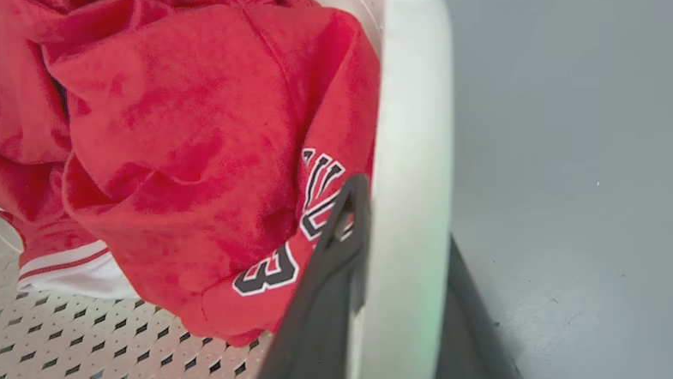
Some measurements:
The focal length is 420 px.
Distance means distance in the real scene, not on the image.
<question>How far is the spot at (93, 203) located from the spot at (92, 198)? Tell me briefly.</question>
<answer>Roughly 0.2 centimetres in a straight line.</answer>
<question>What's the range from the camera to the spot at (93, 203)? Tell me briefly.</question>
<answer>It's 18.3 centimetres away.</answer>
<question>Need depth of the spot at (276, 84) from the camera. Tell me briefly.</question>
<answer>That's 17.8 centimetres.</answer>
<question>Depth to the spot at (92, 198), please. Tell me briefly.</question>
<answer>18.3 centimetres, roughly.</answer>
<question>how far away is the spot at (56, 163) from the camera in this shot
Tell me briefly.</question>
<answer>Approximately 22.1 centimetres.</answer>
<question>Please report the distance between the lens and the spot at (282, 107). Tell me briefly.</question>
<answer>Roughly 17.9 centimetres.</answer>
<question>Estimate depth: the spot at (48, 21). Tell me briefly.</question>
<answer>17.0 centimetres, roughly.</answer>
